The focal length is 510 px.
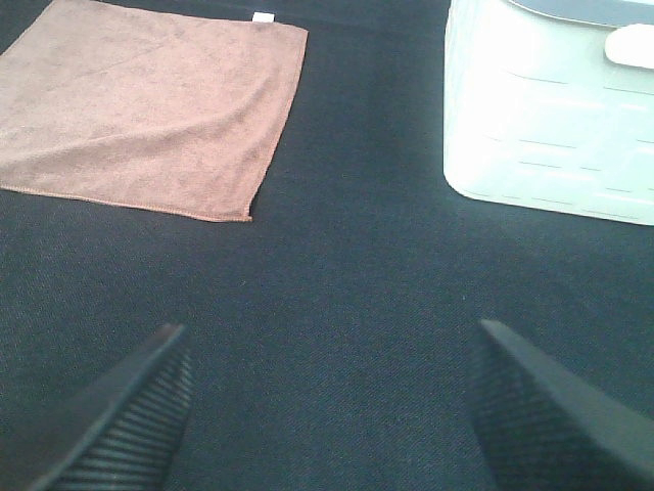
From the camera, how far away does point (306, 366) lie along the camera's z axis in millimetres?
352

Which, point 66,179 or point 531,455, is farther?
point 66,179

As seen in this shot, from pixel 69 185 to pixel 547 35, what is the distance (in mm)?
380

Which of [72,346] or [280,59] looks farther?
[280,59]

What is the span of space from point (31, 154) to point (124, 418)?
1.428ft

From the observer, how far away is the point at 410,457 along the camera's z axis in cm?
32.1

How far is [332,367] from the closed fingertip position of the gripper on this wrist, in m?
0.24

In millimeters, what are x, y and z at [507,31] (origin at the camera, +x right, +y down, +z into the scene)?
(119, -130, 341)

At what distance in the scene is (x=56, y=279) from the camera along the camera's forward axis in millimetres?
377

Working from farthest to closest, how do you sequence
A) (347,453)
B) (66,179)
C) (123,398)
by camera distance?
(66,179), (347,453), (123,398)

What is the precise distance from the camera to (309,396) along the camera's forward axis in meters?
0.34

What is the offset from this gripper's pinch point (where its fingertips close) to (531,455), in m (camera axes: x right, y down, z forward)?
(0.036, 0.009, -0.030)

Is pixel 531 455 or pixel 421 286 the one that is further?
pixel 421 286

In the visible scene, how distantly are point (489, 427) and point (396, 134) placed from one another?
0.43 metres

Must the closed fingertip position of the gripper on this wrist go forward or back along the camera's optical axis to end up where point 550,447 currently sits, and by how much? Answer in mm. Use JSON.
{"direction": "back", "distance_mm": 37}

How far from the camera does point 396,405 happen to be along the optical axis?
340 millimetres

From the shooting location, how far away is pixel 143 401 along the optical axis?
9.2 cm

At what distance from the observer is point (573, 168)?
0.41 metres

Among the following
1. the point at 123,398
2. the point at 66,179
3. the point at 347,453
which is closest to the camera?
the point at 123,398

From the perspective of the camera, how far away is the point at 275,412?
1.087 ft

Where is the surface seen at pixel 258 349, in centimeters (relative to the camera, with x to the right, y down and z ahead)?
(-4.8, 8.5, 35.7)

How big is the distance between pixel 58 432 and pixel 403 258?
14.03 inches

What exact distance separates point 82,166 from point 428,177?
1.010 feet

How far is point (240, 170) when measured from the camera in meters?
0.46

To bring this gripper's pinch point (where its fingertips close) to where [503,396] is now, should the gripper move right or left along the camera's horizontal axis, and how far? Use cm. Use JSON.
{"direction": "right", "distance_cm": 3.4}

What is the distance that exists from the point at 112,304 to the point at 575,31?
35.9 cm

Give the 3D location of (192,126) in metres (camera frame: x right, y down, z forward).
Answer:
(-0.128, -0.096, 0.487)
